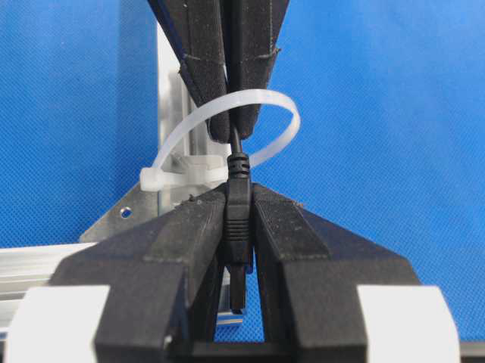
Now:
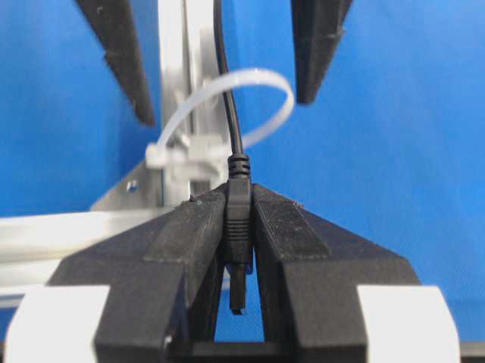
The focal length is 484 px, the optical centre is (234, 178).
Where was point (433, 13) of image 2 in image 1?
[447, 18]
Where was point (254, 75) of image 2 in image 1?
[257, 94]
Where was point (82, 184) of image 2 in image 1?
[74, 206]
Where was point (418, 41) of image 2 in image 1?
[431, 49]
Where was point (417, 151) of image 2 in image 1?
[432, 167]
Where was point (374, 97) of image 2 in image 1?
[385, 109]
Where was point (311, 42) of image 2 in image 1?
moved
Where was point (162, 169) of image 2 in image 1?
[158, 192]
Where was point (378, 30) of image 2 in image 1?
[388, 37]
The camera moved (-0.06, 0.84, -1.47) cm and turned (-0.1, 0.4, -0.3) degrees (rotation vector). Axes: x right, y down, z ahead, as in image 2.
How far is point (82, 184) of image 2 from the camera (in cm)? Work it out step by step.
Same point in image 1: (74, 206)
Lens distortion: small
With the camera's turn undone = (74, 206) rotated by (0.1, -0.4, 0.3) degrees = (70, 204)
Disparity in y = 204 − 184 = 20 px
Pixels from centre = 204 − 178 = 26 px
Depth = (focal length × move down − pixels from centre × move ahead) / disparity = (484 × 0.84 − 26 × (-1.47)) / 20 = (406.56 − (-38.22)) / 20 = 444.78 / 20 = 22.2 cm
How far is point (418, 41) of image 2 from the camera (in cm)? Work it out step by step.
Same point in image 1: (431, 49)
Lens distortion: small
With the camera's turn undone = (431, 49) rotated by (0.1, -0.4, 0.3) degrees = (428, 49)
Disparity in x = 428 − 418 = 10 px
Pixels from centre = 428 − 234 = 194 px
Depth = (focal length × move right − pixels from centre × move ahead) / disparity = (484 × (-0.06) − 194 × (-1.47)) / 10 = (-29.04 − (-285.18)) / 10 = 256.14 / 10 = 25.6 cm
